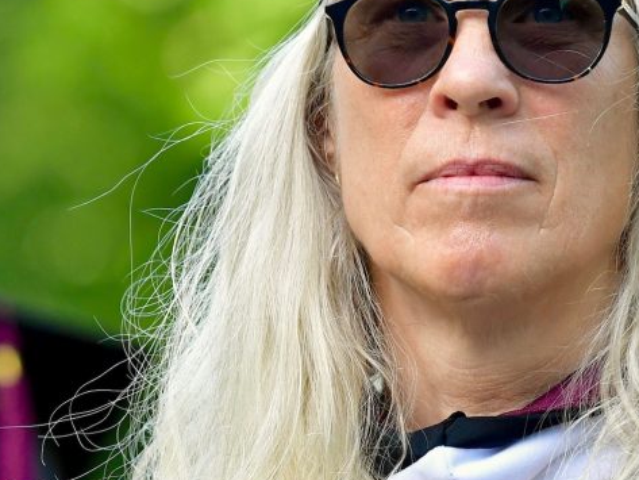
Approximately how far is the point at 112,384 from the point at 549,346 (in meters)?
8.34

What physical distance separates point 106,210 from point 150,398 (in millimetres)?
9756

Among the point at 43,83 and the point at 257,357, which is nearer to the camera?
the point at 257,357

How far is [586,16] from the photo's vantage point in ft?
18.7

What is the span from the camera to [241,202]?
21.3ft

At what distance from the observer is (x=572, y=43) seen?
5.67m

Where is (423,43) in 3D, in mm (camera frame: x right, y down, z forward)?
(137, -257, 5684)

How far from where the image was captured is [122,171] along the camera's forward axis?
1678cm

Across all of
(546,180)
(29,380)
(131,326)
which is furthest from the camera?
(29,380)

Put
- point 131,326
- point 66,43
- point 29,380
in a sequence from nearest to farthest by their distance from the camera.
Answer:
point 131,326, point 29,380, point 66,43

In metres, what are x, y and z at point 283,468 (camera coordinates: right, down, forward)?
(-0.05, 0.32, 6.04)

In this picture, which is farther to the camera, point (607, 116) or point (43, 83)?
point (43, 83)

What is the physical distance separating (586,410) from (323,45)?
81 centimetres

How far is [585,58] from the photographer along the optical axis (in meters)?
5.67

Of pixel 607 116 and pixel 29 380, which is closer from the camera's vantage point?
pixel 607 116

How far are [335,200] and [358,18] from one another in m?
0.67

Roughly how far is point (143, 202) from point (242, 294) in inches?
408

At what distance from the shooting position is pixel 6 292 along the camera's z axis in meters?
17.0

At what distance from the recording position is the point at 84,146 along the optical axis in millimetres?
16992

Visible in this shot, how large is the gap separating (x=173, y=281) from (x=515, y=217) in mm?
1315

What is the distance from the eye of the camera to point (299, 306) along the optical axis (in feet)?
20.6

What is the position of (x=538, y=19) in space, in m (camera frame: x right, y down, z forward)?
(0.29, -0.29, 5.65)

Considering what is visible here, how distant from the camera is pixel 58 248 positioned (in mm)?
17207
